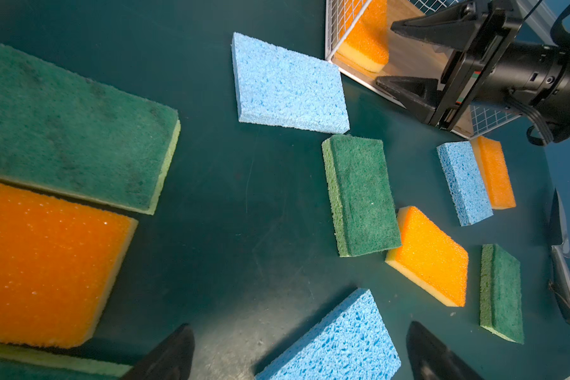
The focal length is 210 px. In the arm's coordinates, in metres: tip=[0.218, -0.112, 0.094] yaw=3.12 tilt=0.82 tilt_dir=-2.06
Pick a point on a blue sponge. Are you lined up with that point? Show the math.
Blue sponge: pixel (332, 345)
Where the gripper would land if lowered vertically: (254, 293)
Offset right in the image ≈ 0.063 m
Offset up in the image ≈ -0.039 m
Image right, in the arm's axes = (cos(yaw), sin(yaw)) = (cos(3.12), sin(3.12)) = (-1.000, 0.022)
Image up, in the arm's axes = (-sin(yaw), cos(yaw)) = (-0.022, -1.000)
Move = offset right * image right + offset up * image up = 0.063 * (-1.000, 0.022) + (-0.039) * (-0.022, -1.000) = (-0.062, 0.040) m
New position = tip + move = (0.218, -0.112) + (-0.062, 0.040) = (0.156, -0.072) m
Length of the move = sqrt((-0.062)^2 + 0.040^2) = 0.074 m
Lined up (within 0.02 m)? 0.074 >= 0.02, so no
